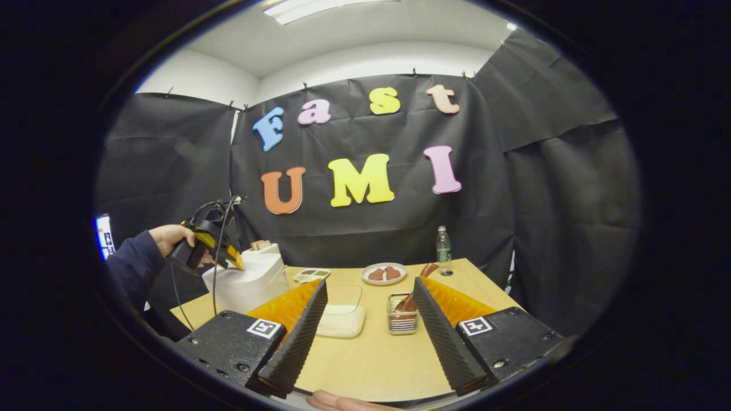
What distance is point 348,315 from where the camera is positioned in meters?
0.416

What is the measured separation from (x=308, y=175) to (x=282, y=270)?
0.656 metres

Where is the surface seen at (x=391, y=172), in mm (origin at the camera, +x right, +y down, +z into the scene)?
(131, -227, 971)

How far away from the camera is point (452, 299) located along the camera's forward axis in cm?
10.2

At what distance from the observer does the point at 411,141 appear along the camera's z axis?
3.111 ft

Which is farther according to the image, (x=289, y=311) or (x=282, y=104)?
(x=282, y=104)

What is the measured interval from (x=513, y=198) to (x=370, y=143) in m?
0.910

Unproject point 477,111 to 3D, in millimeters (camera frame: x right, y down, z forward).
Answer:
(708, -717, 859)

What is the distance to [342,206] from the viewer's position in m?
1.015

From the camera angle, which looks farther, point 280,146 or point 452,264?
point 280,146

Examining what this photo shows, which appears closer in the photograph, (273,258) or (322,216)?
(273,258)

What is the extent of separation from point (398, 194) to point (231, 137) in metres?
1.260

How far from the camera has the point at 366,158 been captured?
3.278 feet

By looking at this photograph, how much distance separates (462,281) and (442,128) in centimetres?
91.4

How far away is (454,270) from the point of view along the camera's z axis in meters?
0.683

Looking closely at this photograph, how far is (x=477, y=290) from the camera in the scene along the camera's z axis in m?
0.476

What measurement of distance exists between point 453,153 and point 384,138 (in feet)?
1.327

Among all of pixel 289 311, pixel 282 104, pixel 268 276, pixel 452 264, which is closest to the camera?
pixel 289 311

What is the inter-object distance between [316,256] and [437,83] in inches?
60.37

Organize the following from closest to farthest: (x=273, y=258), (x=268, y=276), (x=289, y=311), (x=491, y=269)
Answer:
(x=289, y=311)
(x=268, y=276)
(x=273, y=258)
(x=491, y=269)

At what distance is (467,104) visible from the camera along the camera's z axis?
2.809ft

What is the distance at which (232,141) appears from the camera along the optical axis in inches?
37.93

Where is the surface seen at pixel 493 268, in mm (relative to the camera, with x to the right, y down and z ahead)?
(754, 401, 856)
